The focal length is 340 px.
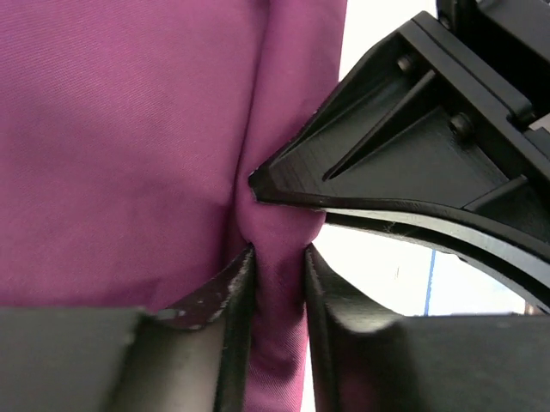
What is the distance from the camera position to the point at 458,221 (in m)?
0.090

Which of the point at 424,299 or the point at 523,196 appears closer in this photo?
the point at 523,196

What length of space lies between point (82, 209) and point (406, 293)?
0.242 meters

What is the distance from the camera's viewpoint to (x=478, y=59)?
9.4cm

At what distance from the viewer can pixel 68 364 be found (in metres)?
0.031

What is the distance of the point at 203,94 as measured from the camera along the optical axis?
0.131m

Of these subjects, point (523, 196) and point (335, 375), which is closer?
point (335, 375)

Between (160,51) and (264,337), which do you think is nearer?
(160,51)

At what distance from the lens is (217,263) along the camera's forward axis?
139 mm

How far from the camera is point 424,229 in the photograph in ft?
0.402

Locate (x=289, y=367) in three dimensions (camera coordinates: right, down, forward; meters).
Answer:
(0.004, 0.069, 0.144)

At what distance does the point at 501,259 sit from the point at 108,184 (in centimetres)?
13.0

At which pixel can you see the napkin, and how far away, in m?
(129, 154), 0.112 m

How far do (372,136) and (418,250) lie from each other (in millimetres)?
203

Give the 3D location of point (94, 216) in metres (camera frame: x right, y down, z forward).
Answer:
(-0.058, 0.003, 0.105)

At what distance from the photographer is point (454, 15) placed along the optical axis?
0.323ft

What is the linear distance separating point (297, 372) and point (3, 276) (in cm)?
11.4

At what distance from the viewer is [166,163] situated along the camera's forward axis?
0.121 meters
